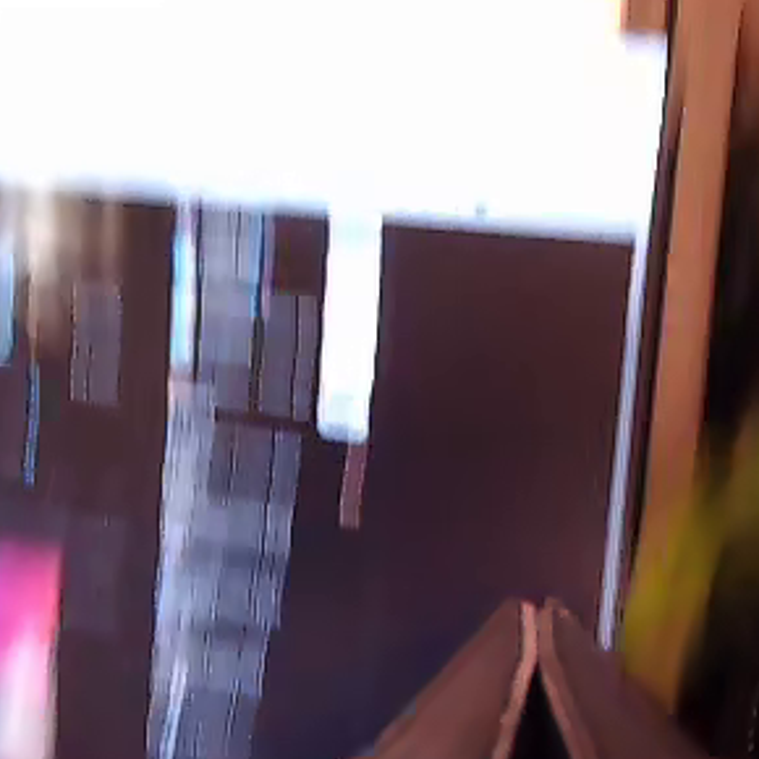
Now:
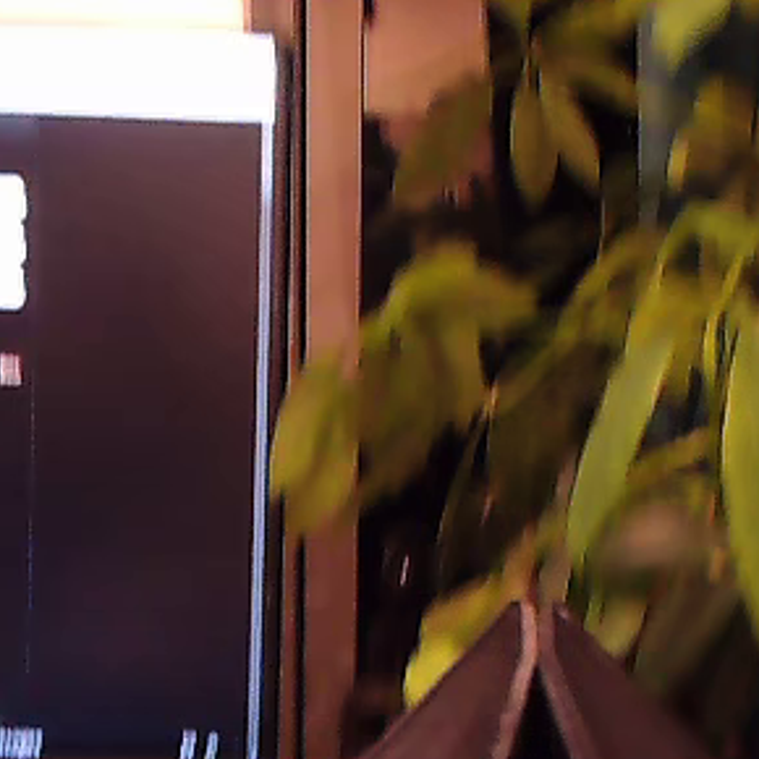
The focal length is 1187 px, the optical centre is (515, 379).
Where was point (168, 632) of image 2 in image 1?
out of view
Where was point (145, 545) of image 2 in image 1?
hidden
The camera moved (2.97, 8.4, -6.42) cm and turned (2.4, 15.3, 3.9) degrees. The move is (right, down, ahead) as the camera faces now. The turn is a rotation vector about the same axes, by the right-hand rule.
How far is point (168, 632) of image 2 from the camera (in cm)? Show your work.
Same point in image 1: out of view, so can't triangulate
Estimated depth ≈ 50.3 cm
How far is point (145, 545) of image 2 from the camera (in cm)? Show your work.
Same point in image 1: hidden, so can't triangulate
Estimated depth ≈ 50.1 cm
